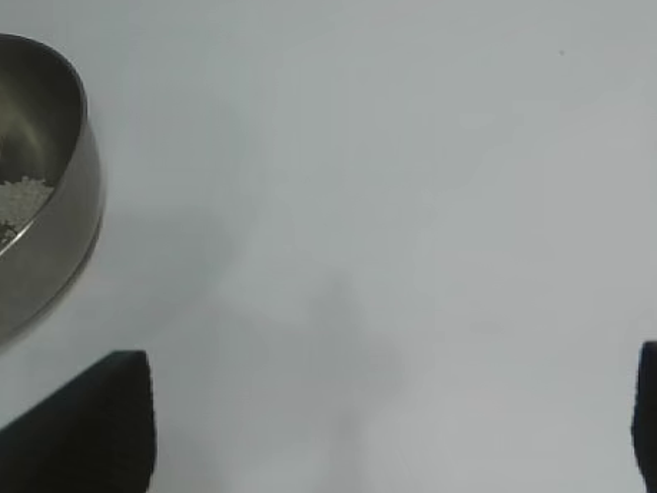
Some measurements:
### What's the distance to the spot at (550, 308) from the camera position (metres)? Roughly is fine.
Roughly 0.37m from the viewpoint.

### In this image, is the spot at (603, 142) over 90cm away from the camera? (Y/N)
N

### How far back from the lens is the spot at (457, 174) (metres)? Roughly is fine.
Estimated at 0.44m.

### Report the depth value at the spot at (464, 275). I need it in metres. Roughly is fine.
Estimated at 0.40m.

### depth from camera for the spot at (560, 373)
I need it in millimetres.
353mm, roughly.

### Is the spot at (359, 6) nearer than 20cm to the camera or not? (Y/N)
N

